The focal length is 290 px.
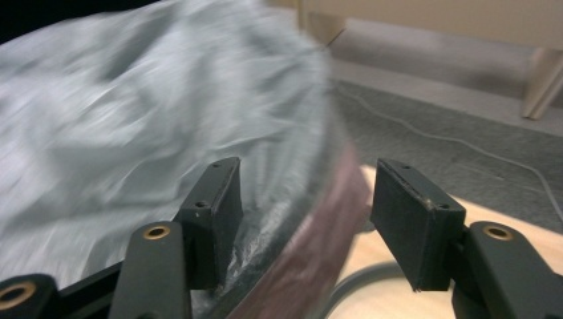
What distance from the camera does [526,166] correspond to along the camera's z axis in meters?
1.161

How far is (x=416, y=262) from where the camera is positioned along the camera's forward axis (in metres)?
0.077

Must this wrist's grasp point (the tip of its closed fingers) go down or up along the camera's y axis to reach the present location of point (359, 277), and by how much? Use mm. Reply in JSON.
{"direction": "down", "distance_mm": 123}

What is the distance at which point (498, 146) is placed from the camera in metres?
1.241

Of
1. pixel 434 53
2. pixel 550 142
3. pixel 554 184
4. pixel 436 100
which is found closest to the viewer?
pixel 554 184

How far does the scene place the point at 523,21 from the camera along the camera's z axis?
1.118 m

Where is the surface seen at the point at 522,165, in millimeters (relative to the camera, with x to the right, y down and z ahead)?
(985, 23, 1169)

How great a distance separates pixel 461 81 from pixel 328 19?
85.7cm

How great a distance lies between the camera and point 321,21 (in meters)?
1.741

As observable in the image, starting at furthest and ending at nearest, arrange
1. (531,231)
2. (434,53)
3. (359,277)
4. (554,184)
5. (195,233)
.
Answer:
(434,53) > (554,184) > (531,231) > (359,277) > (195,233)

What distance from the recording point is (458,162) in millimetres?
1203

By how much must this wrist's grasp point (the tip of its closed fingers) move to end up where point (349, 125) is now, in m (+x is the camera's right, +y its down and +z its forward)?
(0.326, -0.173, 1.296)

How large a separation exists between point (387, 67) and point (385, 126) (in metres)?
0.527

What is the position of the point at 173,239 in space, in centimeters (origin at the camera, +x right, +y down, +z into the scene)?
(-2.4, 1.8, 6.3)

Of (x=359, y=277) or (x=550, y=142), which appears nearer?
(x=359, y=277)

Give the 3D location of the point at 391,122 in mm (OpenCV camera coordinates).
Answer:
(532, -178, 1397)

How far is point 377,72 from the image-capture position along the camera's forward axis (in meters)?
1.683

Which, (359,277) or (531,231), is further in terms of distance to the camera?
(531,231)

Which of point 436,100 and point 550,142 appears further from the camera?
point 436,100

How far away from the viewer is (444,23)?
49.57 inches

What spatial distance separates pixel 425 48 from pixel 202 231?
6.890 ft

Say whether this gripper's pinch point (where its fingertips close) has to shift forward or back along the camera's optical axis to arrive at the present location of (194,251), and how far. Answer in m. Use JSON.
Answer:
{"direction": "back", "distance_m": 0.040}

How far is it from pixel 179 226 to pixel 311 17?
1.757 metres

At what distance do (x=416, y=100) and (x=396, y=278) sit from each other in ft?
4.474

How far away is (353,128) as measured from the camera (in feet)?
4.581

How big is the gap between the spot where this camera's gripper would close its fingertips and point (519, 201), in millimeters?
1305

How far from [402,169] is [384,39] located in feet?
6.918
